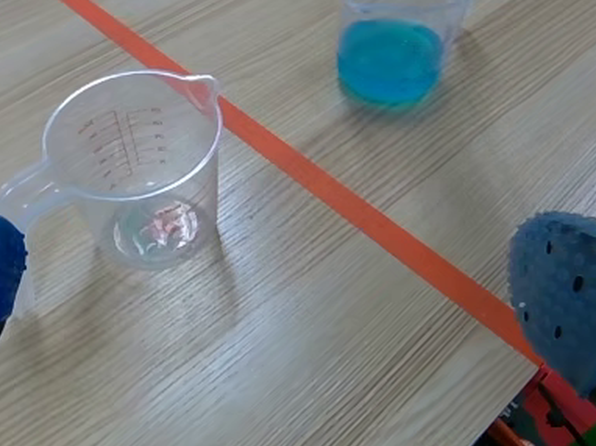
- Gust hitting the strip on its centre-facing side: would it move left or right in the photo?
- Right
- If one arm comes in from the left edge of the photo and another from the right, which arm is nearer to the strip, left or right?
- Right
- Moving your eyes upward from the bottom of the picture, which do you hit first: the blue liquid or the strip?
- The strip
